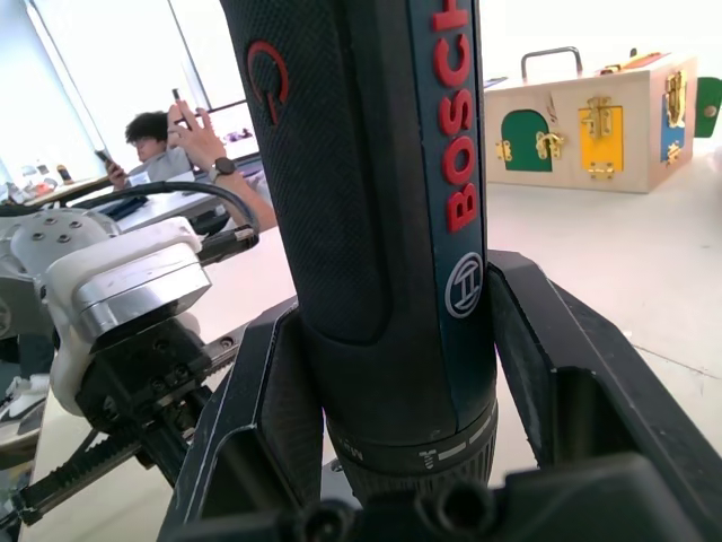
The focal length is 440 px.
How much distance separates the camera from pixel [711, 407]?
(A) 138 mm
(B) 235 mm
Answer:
(B) 235 mm
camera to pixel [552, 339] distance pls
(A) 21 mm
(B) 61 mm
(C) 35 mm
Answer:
(B) 61 mm
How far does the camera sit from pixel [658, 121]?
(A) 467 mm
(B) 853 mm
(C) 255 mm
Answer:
(A) 467 mm
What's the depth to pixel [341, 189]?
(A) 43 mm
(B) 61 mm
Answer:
(B) 61 mm
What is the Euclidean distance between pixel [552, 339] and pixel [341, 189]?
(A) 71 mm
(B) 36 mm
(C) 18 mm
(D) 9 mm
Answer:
(B) 36 mm
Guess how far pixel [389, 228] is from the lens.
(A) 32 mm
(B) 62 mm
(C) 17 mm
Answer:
(B) 62 mm
